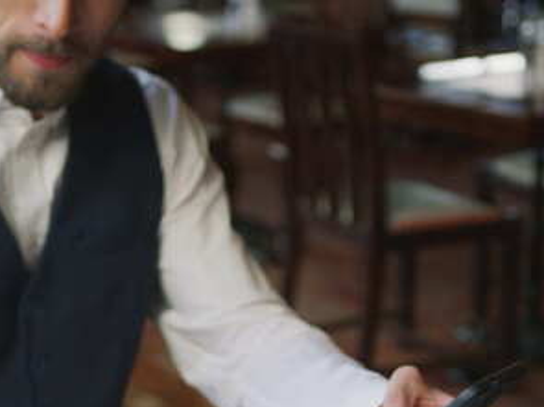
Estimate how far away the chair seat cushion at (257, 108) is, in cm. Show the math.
Edge pixels: (224, 106), (282, 116)
True span ~ 22.5 cm
Apparent span = sqrt((282 - 224)**2 + (116 - 106)**2) = 59 px
Focal length ~ 1220 px
Depth = focal length * true span / apparent span = 1220 * 22.5 / 59 = 465.3 cm
